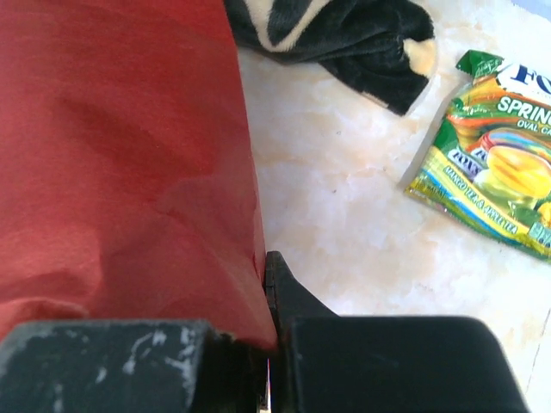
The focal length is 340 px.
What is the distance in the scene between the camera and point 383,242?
0.27 meters

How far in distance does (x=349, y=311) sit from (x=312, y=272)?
0.136 ft

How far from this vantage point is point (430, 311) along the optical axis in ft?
0.86

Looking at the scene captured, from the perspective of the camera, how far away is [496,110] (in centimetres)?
26.2

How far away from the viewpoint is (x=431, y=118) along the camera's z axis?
289mm

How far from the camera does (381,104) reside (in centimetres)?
28.9

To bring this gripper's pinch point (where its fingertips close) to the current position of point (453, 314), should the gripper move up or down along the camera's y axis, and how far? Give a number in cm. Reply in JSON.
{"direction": "down", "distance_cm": 6.3}

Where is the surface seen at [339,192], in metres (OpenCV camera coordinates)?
(0.053, -0.014, 0.280)

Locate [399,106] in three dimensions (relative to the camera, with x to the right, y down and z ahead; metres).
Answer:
(0.105, -0.088, 0.285)

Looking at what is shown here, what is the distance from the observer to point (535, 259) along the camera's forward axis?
0.881 ft

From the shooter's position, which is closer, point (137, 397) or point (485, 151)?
point (137, 397)

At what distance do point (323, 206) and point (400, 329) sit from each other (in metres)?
0.25

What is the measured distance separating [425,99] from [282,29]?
0.457 feet

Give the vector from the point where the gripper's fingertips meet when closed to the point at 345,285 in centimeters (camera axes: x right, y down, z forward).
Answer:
(5.9, 4.0, 11.8)

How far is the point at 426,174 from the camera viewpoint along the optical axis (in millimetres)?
258

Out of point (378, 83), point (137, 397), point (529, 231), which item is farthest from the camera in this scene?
point (378, 83)

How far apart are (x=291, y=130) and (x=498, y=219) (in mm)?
175

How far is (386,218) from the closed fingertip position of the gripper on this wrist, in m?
0.16

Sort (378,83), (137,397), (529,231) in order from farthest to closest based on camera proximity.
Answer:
(378,83) > (529,231) > (137,397)

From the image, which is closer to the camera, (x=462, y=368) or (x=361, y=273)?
(x=462, y=368)

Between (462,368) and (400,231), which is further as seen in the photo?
(400,231)

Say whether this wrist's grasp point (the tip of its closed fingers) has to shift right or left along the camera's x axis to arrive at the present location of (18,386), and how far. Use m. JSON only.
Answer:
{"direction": "left", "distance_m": 0.019}

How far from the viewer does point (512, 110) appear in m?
0.26

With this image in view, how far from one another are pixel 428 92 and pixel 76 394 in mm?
326

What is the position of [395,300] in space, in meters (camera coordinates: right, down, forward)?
(0.095, 0.072, 0.265)

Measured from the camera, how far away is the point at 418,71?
28.6 cm

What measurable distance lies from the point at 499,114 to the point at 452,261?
12.1 centimetres
